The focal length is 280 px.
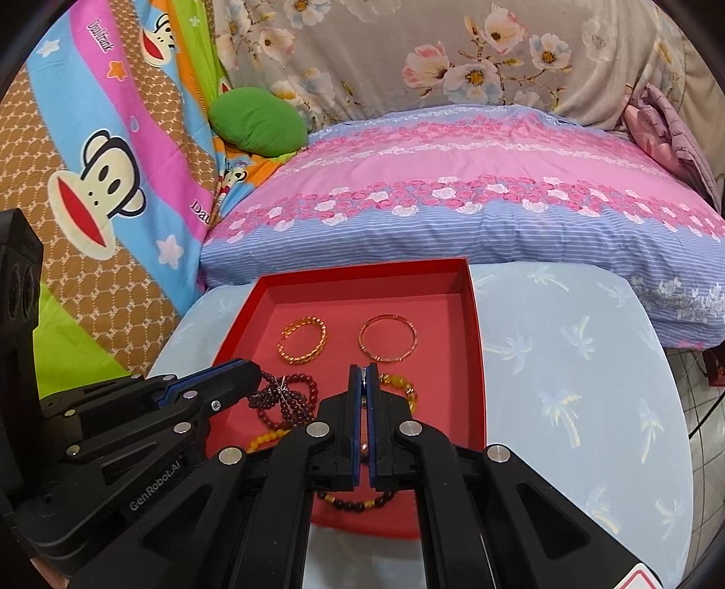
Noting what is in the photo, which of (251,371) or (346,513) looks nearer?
(251,371)

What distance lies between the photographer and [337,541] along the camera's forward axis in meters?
0.153

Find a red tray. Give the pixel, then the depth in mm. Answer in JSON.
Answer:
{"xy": [478, 363], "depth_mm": 190}

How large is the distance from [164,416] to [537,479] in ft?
0.406

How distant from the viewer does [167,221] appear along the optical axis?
400mm

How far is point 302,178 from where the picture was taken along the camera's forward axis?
0.597 m

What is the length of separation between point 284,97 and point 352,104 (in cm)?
26.1

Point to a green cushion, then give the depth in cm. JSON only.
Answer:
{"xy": [258, 120], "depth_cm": 67.8}

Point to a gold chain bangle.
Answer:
[302,341]

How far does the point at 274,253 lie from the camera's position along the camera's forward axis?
422 millimetres

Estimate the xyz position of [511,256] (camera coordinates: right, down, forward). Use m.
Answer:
(0.193, -0.063, 0.328)

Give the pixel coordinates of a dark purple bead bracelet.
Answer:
[279,394]

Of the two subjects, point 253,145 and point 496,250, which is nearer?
point 496,250

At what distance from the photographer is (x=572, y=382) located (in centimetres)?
19.0

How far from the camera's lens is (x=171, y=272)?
0.394m

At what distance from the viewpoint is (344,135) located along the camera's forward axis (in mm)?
831

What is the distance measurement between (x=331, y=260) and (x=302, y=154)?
1.854 ft

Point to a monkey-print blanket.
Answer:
(100,181)

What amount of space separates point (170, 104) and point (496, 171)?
28.10 inches

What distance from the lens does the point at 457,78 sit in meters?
0.715

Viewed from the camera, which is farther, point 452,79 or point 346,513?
point 452,79

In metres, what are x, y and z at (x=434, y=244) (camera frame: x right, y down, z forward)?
(0.092, -0.079, 0.353)

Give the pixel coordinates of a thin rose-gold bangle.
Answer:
(388, 338)
